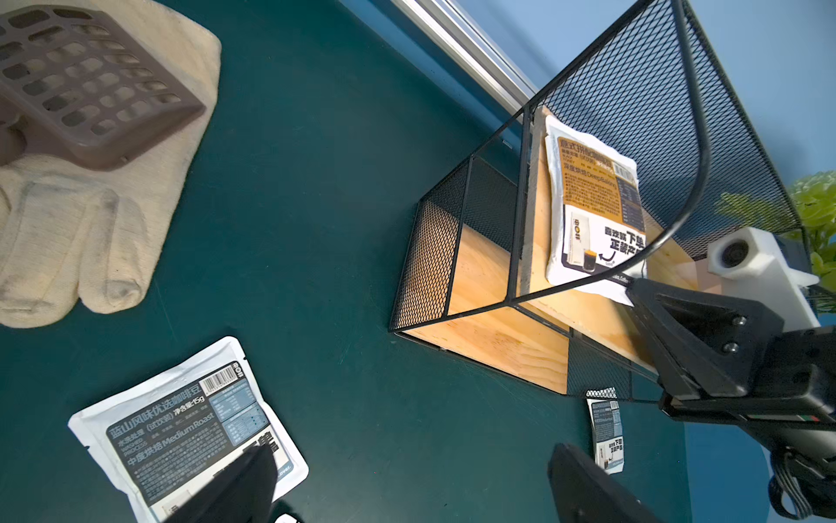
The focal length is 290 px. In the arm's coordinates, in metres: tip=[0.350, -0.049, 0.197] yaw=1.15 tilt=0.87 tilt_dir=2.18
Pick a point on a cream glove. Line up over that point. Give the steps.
Cream glove: pixel (90, 203)
Where the gripper would land: (299, 390)
Error right in the image ≈ -0.147 m
Error up in the image ≈ 0.120 m
Image right, in the arm's axes = (cos(yaw), sin(yaw)) = (cos(1.15), sin(1.15)) = (0.408, 0.913)
Image up, in the arm's axes = (-sin(yaw), cos(yaw)) = (-0.913, 0.408)
Move = error right × image right + error up × image up = -0.147 × (0.408, 0.913) + 0.120 × (-0.913, 0.408) = (-0.170, -0.085) m
Goal = tip + move = (0.350, -0.049) + (-0.170, -0.085) = (0.180, -0.134) m
Length of the move = √((-0.170)² + (-0.085)²) = 0.190 m
Lined up before moving (within 0.02 m)? 0.190 ≥ 0.02, so no
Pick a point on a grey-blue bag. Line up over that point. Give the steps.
Grey-blue bag: pixel (190, 430)
Where the gripper would land: (299, 390)
Error right in the image ≈ -0.072 m
Error up in the image ≈ -0.021 m
Image right, in the arm's axes = (cos(yaw), sin(yaw)) = (cos(1.15), sin(1.15)) = (0.408, 0.913)
Image up, in the arm's axes = (-sin(yaw), cos(yaw)) = (-0.913, 0.408)
Move = error right × image right + error up × image up = -0.072 × (0.408, 0.913) + (-0.021) × (-0.913, 0.408) = (-0.010, -0.074) m
Goal = tip + move = (0.350, -0.049) + (-0.010, -0.074) = (0.340, -0.123) m
Length of the move = √((-0.010)² + (-0.074)²) = 0.075 m
Lined up before moving (within 0.02 m)? 0.075 ≥ 0.02, so no
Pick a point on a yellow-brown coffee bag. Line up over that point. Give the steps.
Yellow-brown coffee bag: pixel (593, 200)
Where the gripper would land: (299, 390)
Error right in the image ≈ 0.140 m
Error up in the image ≈ 0.118 m
Image right, in the arm's axes = (cos(yaw), sin(yaw)) = (cos(1.15), sin(1.15)) = (0.408, 0.913)
Image up, in the arm's axes = (-sin(yaw), cos(yaw)) = (-0.913, 0.408)
Move = error right × image right + error up × image up = 0.140 × (0.408, 0.913) + 0.118 × (-0.913, 0.408) = (-0.051, 0.176) m
Goal = tip + move = (0.350, -0.049) + (-0.051, 0.176) = (0.299, 0.127) m
Length of the move = √((-0.051)² + 0.176²) = 0.183 m
Lined up before moving (within 0.02 m)? 0.183 ≥ 0.02, so no
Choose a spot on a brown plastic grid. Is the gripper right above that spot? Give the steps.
Brown plastic grid: pixel (90, 82)
Where the gripper would land: (299, 390)
Error right in the image ≈ -0.156 m
Error up in the image ≈ 0.195 m
Image right, in the arm's axes = (cos(yaw), sin(yaw)) = (cos(1.15), sin(1.15)) = (0.408, 0.913)
Image up, in the arm's axes = (-sin(yaw), cos(yaw)) = (-0.913, 0.408)
Move = error right × image right + error up × image up = -0.156 × (0.408, 0.913) + 0.195 × (-0.913, 0.408) = (-0.242, -0.063) m
Goal = tip + move = (0.350, -0.049) + (-0.242, -0.063) = (0.108, -0.112) m
Length of the move = √((-0.242)² + (-0.063)²) = 0.250 m
Lined up (within 0.02 m)? 0.250 ≥ 0.02, so no
